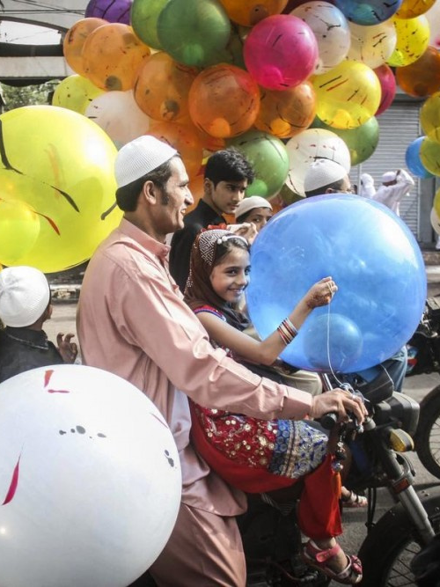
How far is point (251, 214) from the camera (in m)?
4.070
